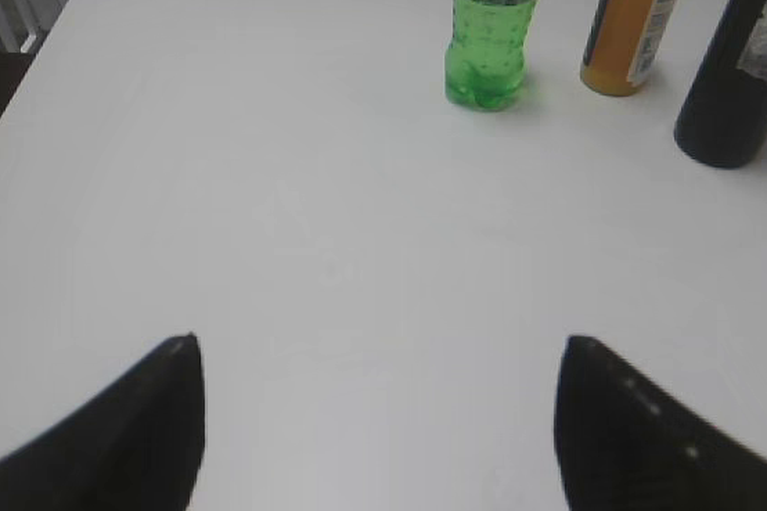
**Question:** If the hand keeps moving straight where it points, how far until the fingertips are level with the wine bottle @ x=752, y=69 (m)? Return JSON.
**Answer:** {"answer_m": 0.296}

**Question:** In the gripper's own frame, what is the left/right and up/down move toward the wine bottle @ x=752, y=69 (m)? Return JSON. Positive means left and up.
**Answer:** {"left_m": -0.217, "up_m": 0.008}

